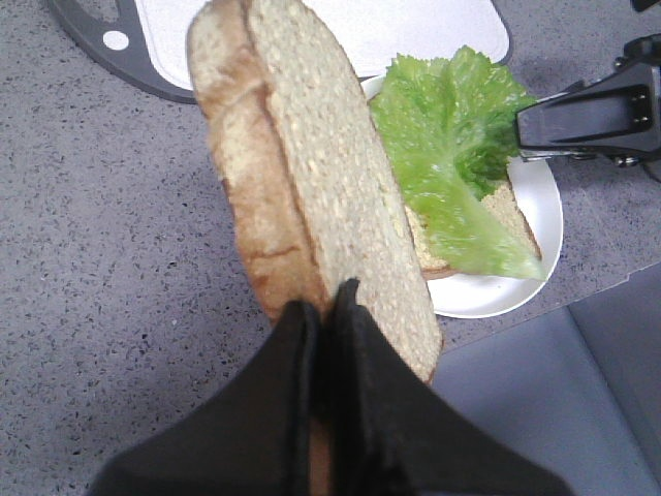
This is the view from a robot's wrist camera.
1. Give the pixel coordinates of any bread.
<311, 176>
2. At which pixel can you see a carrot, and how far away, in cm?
There isn't a carrot in this view.
